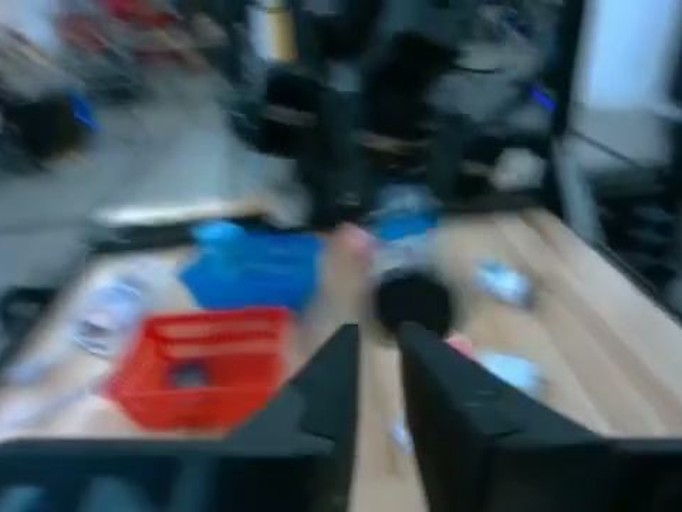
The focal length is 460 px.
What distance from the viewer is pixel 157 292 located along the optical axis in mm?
603

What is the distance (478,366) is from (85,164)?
455.8cm

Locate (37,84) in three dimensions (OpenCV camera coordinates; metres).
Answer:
(-2.625, -1.480, 3.942)

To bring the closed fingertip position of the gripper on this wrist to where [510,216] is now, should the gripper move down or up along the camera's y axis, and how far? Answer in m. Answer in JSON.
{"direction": "up", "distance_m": 0.081}

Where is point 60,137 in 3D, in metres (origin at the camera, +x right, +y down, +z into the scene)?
(-2.404, -1.015, 3.908)

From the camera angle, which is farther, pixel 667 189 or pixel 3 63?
pixel 3 63

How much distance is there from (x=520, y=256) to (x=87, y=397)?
1.775 feet

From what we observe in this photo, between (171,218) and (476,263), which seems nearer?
(476,263)

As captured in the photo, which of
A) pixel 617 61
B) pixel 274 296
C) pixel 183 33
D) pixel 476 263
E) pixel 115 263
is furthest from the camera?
pixel 183 33

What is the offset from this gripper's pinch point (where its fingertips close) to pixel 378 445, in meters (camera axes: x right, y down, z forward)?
(0.021, 0.138, 0.271)

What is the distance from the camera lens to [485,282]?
54.3cm

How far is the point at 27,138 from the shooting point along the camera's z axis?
369.7 cm

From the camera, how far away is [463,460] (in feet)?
0.218

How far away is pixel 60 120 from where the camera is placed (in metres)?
3.864

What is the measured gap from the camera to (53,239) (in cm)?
276.5

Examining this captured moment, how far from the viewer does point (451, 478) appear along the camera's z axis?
0.072 meters

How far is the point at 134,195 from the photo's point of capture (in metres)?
3.276

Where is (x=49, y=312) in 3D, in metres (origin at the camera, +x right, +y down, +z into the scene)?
(-0.373, 0.072, 0.581)

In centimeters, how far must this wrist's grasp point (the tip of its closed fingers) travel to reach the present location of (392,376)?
35.3

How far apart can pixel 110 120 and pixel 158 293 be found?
485.5cm

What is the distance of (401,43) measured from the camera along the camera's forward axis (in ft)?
0.977

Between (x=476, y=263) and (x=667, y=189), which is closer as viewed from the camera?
(x=476, y=263)

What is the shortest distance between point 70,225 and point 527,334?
3.130 metres

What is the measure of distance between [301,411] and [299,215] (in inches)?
26.75

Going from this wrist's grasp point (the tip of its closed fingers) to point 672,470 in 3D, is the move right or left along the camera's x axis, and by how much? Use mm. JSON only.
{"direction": "right", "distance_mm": 16}

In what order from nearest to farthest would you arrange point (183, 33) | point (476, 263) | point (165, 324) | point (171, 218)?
point (165, 324) → point (476, 263) → point (171, 218) → point (183, 33)

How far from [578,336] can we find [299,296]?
0.300m
